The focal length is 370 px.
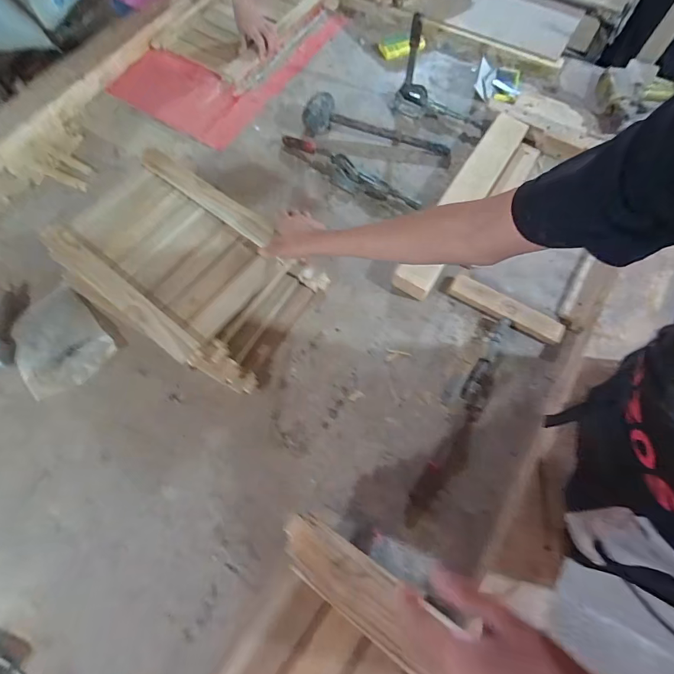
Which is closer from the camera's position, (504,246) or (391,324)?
(504,246)

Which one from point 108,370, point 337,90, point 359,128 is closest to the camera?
point 108,370

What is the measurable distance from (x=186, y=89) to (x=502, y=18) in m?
0.932

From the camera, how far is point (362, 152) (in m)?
0.957

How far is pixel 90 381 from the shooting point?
28.83 inches

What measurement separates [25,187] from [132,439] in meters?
0.752

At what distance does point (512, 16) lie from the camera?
3.522 ft

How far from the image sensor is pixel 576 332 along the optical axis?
0.762 meters

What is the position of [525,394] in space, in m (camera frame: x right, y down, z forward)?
(0.373, 0.114, 0.732)

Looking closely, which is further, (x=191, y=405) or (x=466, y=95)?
(x=466, y=95)

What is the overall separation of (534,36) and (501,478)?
124.2cm

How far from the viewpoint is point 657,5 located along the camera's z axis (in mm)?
1137

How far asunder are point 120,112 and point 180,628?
1.199 meters

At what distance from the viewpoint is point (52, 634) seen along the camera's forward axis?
59.0 cm

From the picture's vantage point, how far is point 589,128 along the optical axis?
0.917m

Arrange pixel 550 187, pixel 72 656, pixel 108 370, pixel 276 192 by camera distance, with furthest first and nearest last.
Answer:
pixel 276 192 → pixel 108 370 → pixel 72 656 → pixel 550 187

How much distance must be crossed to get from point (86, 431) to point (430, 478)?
646 millimetres

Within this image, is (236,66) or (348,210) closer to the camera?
(348,210)

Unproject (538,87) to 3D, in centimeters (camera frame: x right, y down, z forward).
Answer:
(54.8, -68.1, 101.0)

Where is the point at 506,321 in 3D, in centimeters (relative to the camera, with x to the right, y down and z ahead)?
(34.7, -3.1, 75.7)

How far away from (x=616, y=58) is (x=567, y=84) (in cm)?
41.7

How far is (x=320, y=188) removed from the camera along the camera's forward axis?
2.970 ft

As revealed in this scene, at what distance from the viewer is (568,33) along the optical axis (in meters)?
1.083
